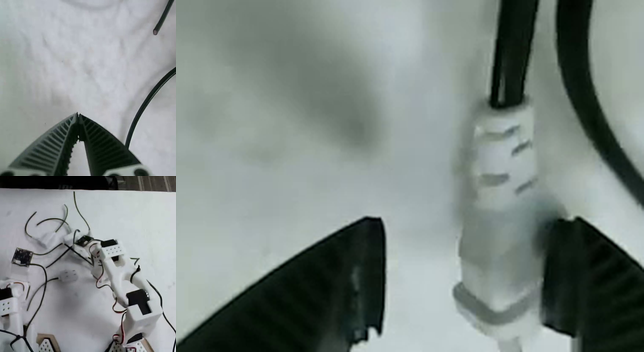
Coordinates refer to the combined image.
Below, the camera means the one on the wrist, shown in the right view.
- How far into the scene is point x=446, y=328, counting from the camera? Use inches.
- 5.8in.
- How far is point x=604, y=31 away from the two-prong plug located at x=501, y=235? Use inches.
- 1.5in.
- Give me the depth of point x=604, y=31. Use inches.
- 4.4in.
- Tell me if the two-prong plug located at x=501, y=235 is beyond 2in from the camera. True or false?
- True.
- What's the as-the-crow-flies distance from point x=458, y=223 to point x=382, y=61? Use inches.
- 1.3in.
- Is point x=382, y=55 at less than 9in from the camera? True or false?
- True.
